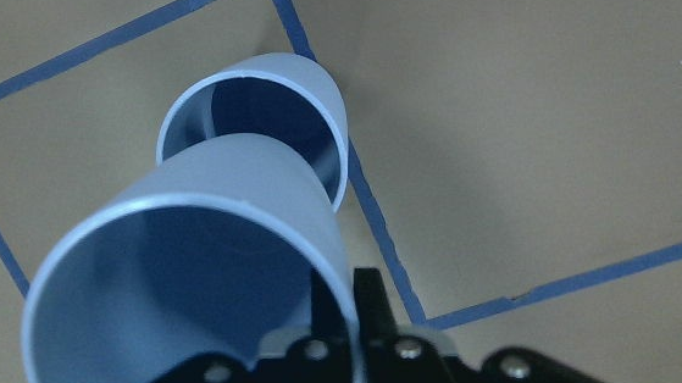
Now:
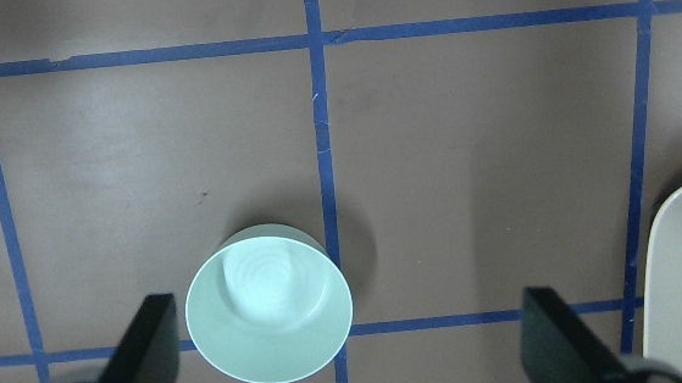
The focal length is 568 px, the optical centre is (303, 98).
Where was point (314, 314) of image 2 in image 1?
out of view
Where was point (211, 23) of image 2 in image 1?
out of view
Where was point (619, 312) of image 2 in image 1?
out of view
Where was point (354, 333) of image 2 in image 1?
out of view
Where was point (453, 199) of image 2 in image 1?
out of view
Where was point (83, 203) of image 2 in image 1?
out of view
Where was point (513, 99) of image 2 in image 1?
out of view
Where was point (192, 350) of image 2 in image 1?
out of view
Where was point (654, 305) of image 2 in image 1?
out of view
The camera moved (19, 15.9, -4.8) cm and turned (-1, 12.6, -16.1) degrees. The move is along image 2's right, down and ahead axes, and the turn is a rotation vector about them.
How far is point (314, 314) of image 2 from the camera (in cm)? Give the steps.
Same point in image 1: out of view, so can't triangulate
Depth by eye ≈ 44.8 cm
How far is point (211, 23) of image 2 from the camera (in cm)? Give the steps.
Same point in image 1: out of view, so can't triangulate
Depth by eye ≈ 40.0 cm
